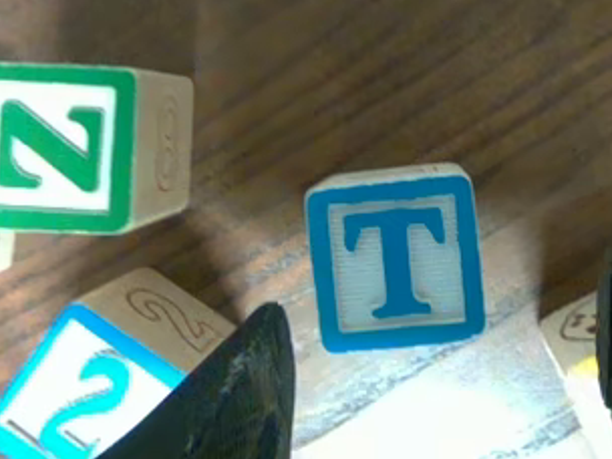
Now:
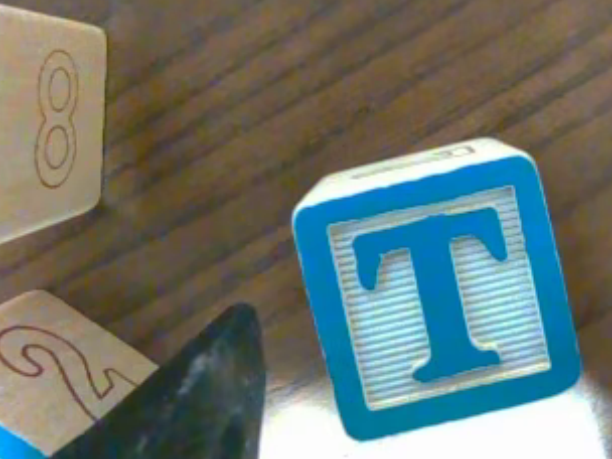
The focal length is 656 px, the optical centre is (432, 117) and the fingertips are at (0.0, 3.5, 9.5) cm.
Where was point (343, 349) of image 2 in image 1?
[328, 291]
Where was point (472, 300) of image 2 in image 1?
[418, 269]
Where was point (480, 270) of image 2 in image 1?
[426, 250]
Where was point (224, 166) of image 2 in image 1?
[278, 177]
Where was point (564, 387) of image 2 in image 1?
[472, 334]
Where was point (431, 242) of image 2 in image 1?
[395, 226]
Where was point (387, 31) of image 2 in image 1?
[395, 77]
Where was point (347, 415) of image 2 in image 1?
[325, 335]
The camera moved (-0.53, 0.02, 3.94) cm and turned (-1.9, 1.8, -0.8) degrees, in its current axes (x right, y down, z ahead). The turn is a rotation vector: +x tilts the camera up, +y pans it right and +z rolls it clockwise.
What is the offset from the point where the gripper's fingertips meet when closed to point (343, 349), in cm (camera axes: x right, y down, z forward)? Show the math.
Same point in image 1: (328, 291)
Lens distortion: small
With the camera's turn undone = (328, 291) rotated by (1.9, -1.8, 0.8) degrees = (305, 267)
Disparity in y = 267 − 349 = -82 px
Pixels from centre = 267 − 117 = 150 px
Depth = (focal length × move down − pixels from centre × move ahead) / disparity = (656 × 0.02 − 150 × 3.94) / (-82) = (13.12 − 591) / (-82) = -577.88 / (-82) = 7.0 cm
Right of the camera = (x − centre x) × depth / focal length = (343 − 432) × 7.0 / 656 = -0.9 cm
Down from the camera = (y − centre y) × depth / focal length = (349 − 117) × 7.0 / 656 = 2.5 cm
Offset = (right, down, depth) − fingertips = (-0.9, 2.5, 7.0) − (0.0, 3.5, 9.5) = (-0.9, -1.0, -2.5) cm
If I closed now, would that point be between the fingertips? no
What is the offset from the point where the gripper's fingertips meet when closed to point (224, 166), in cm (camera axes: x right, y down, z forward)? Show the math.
Same point in image 1: (278, 177)
Lens distortion: small
With the camera's turn undone = (278, 177) rotated by (1.9, -1.8, 0.8) degrees = (256, 153)
Disparity in x = 256 − 224 = 32 px
Pixels from centre = 256 − 432 = -176 px
Depth = (focal length × move right − pixels from centre × move ahead) / disparity = (656 × (-0.53) − (-176) × 3.94) / 32 = (-347.68 − (-693.44)) / 32 = 345.76 / 32 = 10.8 cm
Right of the camera = (x − centre x) × depth / focal length = (224 − 432) × 10.8 / 656 = -3.4 cm
Down from the camera = (y − centre y) × depth / focal length = (166 − 117) × 10.8 / 656 = 0.8 cm
Offset = (right, down, depth) − fingertips = (-3.4, 0.8, 10.8) − (0.0, 3.5, 9.5) = (-3.4, -2.7, 1.3) cm
If I closed now, would that point be between the fingertips? no
